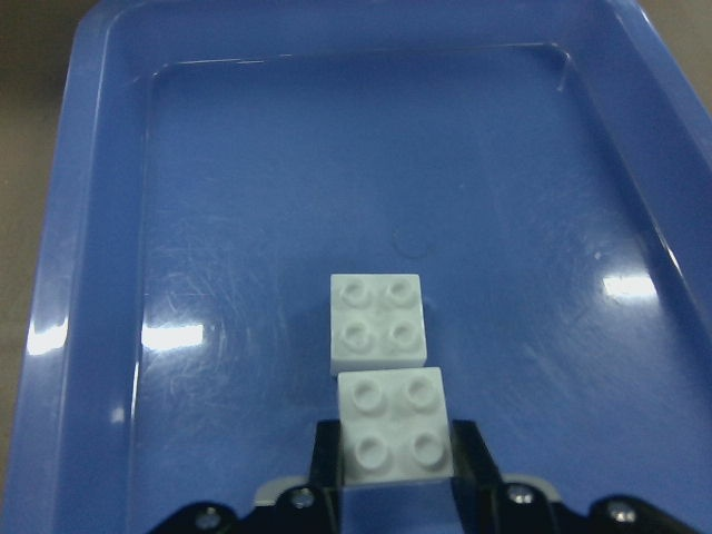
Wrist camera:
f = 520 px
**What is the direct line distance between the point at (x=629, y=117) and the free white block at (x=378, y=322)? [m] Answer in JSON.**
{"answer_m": 0.163}

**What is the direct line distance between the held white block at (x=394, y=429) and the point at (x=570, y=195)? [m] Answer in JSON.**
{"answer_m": 0.142}

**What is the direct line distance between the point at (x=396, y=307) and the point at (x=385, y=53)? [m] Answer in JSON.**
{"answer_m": 0.154}

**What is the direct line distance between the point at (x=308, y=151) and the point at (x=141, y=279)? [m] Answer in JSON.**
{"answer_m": 0.091}

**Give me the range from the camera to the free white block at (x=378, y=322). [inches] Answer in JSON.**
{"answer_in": 7.0}

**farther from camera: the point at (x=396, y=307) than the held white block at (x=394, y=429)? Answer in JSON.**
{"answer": true}

